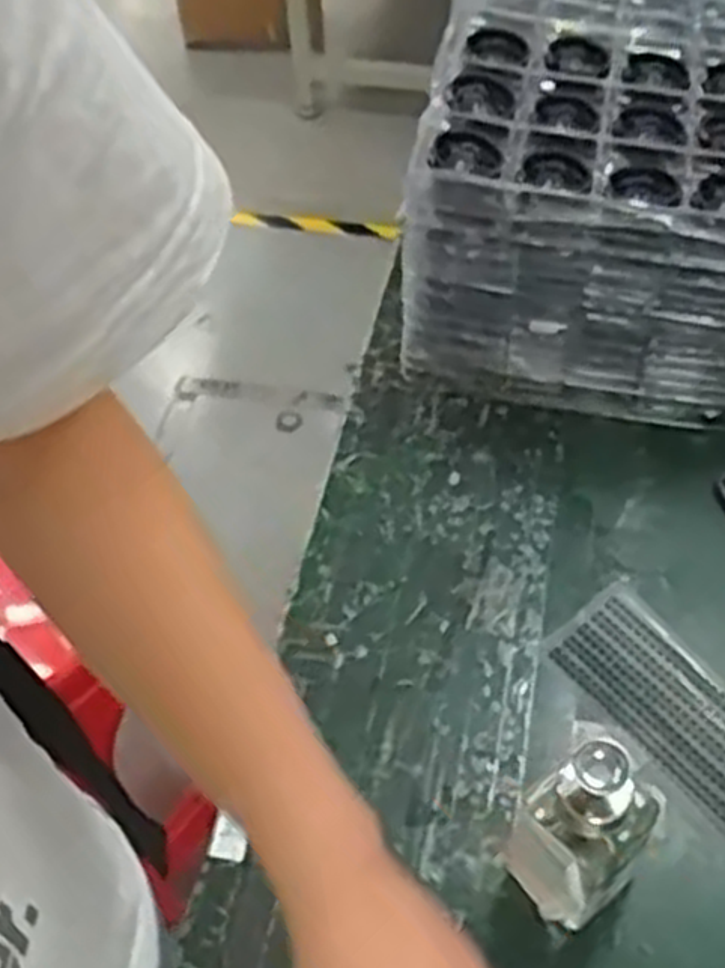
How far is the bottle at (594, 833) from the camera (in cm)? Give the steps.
Edges: (637, 767), (523, 892)
Physical size ≈ 8.4 cm
Size in the image = sqrt((637 - 523)^2 + (892 - 767)^2) = 169 px
Focal length ≈ 1090 px
Distance = focal length * physical size / size in the image = 1090 * 8.4 / 169 = 54.2 cm
